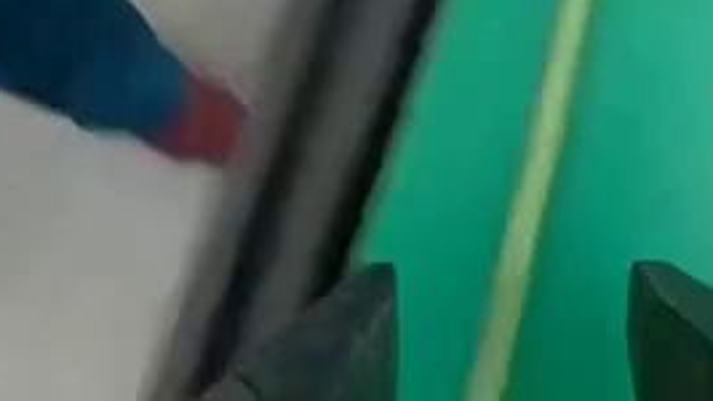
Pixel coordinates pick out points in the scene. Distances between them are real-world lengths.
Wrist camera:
(1) Quick check: how far is point column 508, row 354 from point column 388, row 108?
Solution: about 4.0 centimetres
(2) Please report the distance between the lens and point column 482, row 73.
Solution: about 12.6 centimetres
(3) Let me know the depth of point column 388, row 108.
Solution: about 13.0 centimetres
(4) So how far is point column 482, row 73 from point column 546, row 279?
Solution: about 3.1 centimetres
(5) Depth estimate for point column 196, row 33, please.
Solution: about 86.9 centimetres
